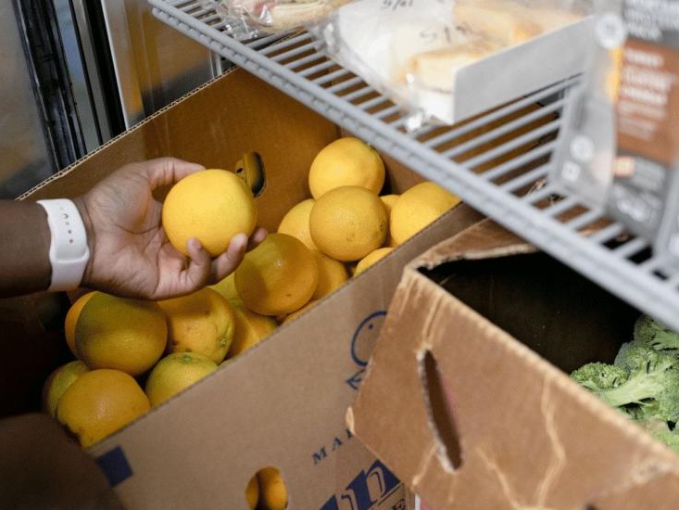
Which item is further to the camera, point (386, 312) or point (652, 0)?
point (386, 312)

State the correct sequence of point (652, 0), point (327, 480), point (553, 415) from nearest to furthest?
point (652, 0)
point (553, 415)
point (327, 480)

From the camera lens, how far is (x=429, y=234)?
1.00 metres

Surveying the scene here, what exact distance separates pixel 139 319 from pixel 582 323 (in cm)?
53

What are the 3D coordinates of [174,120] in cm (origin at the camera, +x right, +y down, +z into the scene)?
(-22, -18, 123)

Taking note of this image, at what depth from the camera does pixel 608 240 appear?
0.79 metres

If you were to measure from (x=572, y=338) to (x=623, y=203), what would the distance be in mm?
486

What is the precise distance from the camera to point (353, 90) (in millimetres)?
996

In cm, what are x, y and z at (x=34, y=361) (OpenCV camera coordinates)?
(-40, 14, 117)

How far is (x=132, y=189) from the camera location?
3.54 feet

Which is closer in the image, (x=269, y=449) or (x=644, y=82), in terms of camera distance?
(x=644, y=82)

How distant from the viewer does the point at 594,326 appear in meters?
1.15

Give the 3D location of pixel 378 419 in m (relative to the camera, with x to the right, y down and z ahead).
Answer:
(0.04, 0.16, 0.91)

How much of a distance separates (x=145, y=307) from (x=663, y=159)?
2.18 ft

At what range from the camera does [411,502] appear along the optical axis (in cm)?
113

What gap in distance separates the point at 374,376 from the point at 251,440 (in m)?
0.14

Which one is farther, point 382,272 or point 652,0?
point 382,272

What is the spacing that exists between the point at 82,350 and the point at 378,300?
0.37 metres

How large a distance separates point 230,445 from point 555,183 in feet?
1.34

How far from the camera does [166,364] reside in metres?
1.09

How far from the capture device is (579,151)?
704 millimetres

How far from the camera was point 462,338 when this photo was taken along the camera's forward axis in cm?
81

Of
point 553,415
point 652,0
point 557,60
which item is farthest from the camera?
point 557,60
